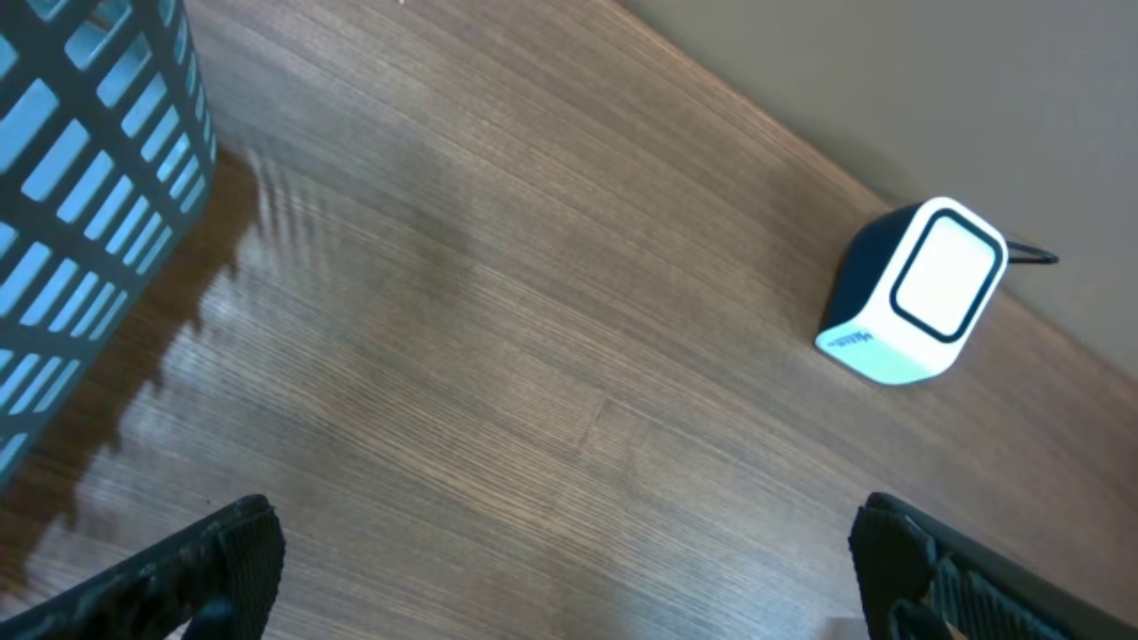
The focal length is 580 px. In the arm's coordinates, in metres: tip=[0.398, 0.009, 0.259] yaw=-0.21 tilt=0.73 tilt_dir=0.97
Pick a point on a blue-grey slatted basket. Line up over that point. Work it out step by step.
Blue-grey slatted basket: pixel (109, 143)
Where the gripper would land: (425, 464)
Error right in the picture: about -0.128 m
Error up in the picture: about 0.116 m
Picture right, in the arm's axes = (cos(yaw), sin(yaw)) = (cos(-0.21), sin(-0.21)) = (0.978, -0.208)
Picture up, in the arm's axes = (-sin(yaw), cos(yaw)) = (0.208, 0.978)
Move = error right * picture right + error up * picture up = -0.128 * (0.978, -0.208) + 0.116 * (0.208, 0.978) = (-0.101, 0.140) m
New position = tip + move = (0.398, 0.009) + (-0.101, 0.140) = (0.297, 0.149) m
Length of the move = sqrt((-0.101)^2 + 0.140^2) = 0.173 m
Lined up before the move (within 0.02 m)? 0.173 >= 0.02, so no
